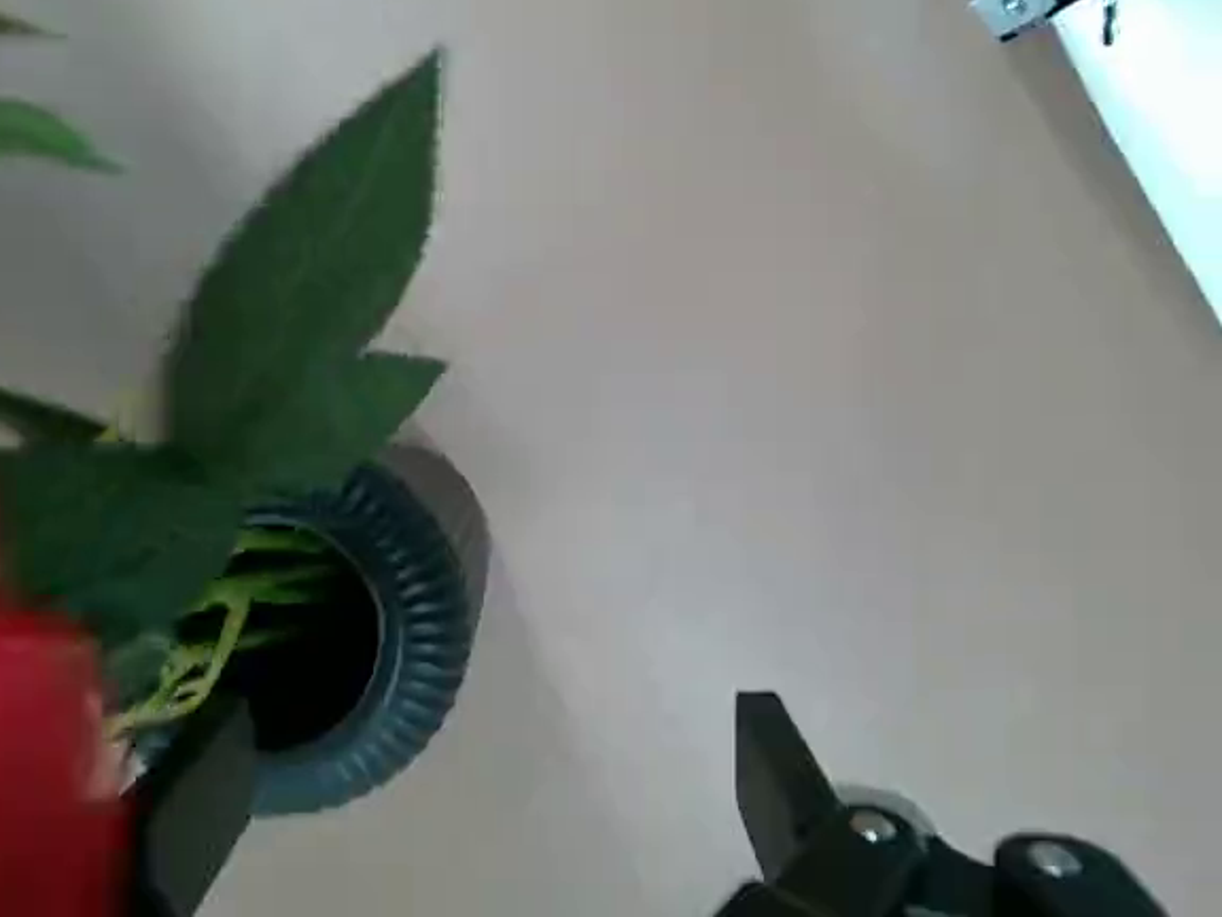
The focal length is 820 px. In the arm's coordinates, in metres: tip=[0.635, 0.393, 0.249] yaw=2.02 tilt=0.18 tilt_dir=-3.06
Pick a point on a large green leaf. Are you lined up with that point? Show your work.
Large green leaf: pixel (115, 533)
Going straight down, the gripper lands at: (497, 551)
Gap right in the image ≈ -0.072 m
Gap up in the image ≈ 0.033 m
Image right, in the arm's axes = (cos(yaw), sin(yaw)) = (cos(2.02), sin(2.02)) = (-0.434, 0.901)
Image up, in the arm's axes = (-sin(yaw), cos(yaw)) = (-0.901, -0.434)
Move = gap right × image right + gap up × image up = -0.072 × (-0.434, 0.901) + 0.033 × (-0.901, -0.434) = (0.002, -0.079) m
New position = tip + move = (0.635, 0.393) + (0.002, -0.079) = (0.637, 0.314) m
Length of the move = √(0.002² + (-0.079)²) = 0.079 m
Lined up (within 0.02 m)? 0.079 ≥ 0.02, so no
